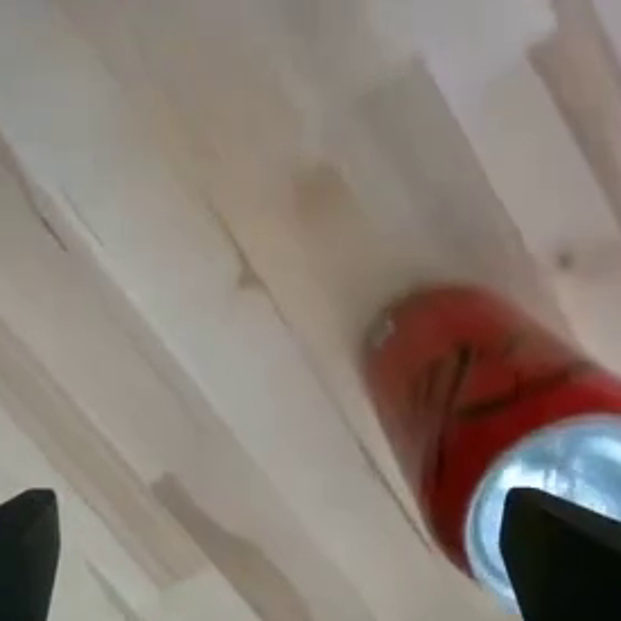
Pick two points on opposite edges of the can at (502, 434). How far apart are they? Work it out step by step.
Physical size ≈ 5.8 cm
Edge pixels: (408, 477), (620, 382)
Size in pixels = sqrt((620 - 408)^2 + (477 - 382)^2) = 232 px
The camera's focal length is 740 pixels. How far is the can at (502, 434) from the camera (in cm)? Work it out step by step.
Depth = focal length * physical size / size in pixels = 740 * 5.8 / 232 = 18.5 cm
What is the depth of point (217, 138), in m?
0.26
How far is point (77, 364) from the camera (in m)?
0.29
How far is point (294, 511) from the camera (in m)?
0.32
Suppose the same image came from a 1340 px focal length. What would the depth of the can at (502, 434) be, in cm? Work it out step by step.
Depth = focal length * physical size / size in pixels = 1340 * 5.8 / 232 = 33.5 cm
